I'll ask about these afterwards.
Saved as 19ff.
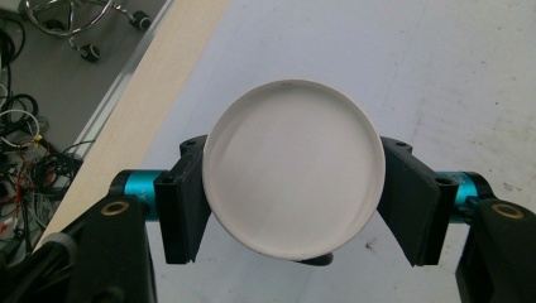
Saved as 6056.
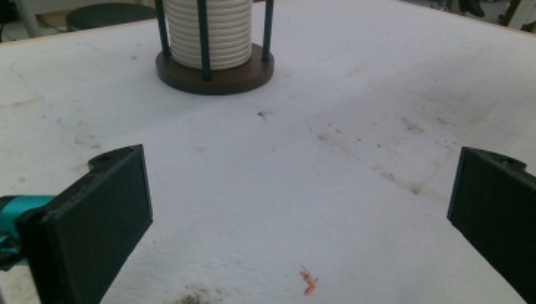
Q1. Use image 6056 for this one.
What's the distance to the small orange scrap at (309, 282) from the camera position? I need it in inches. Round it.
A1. 5 inches

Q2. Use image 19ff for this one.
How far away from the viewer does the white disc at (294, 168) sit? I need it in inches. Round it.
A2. 4 inches

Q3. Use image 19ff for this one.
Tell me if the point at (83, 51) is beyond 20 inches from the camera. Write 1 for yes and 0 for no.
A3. 1

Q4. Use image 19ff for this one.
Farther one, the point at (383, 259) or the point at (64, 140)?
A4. the point at (64, 140)

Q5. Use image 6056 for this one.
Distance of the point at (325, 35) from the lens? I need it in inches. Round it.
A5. 16 inches

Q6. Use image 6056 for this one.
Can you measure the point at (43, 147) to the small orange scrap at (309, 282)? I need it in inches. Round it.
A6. 7 inches

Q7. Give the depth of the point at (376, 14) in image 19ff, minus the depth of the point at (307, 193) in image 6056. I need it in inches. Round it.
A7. 5 inches

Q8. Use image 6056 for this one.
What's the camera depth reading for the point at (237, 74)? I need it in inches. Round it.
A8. 11 inches

